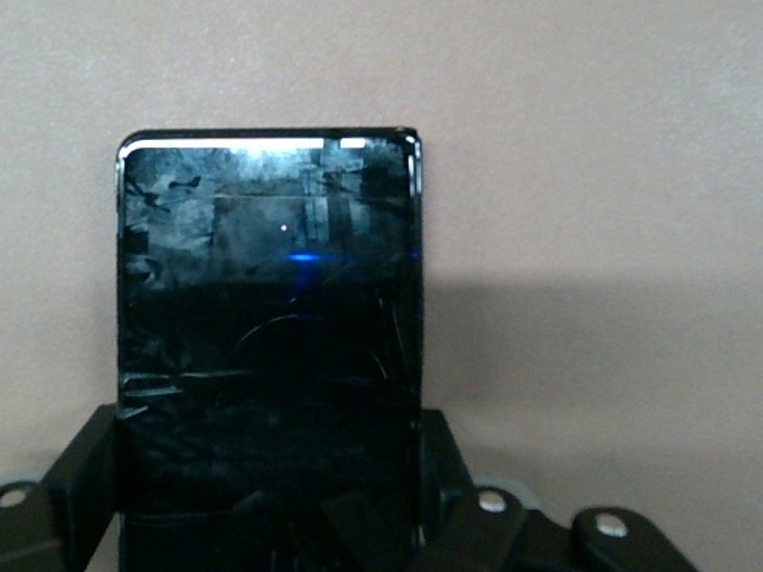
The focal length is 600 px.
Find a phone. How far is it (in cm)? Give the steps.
Position in the image: (271, 241)
Opposite edges: (118, 357), (419, 355)
Span in pixels = √((419 - 118)² + (357 - 355)²) = 301 px
True span ≈ 7.0 cm
Depth = focal length · true span / span in pixels = 600 · 7.0 / 301 = 14.0 cm
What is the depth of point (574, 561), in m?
0.102
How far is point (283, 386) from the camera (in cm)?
13.8
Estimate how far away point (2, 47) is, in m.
0.153
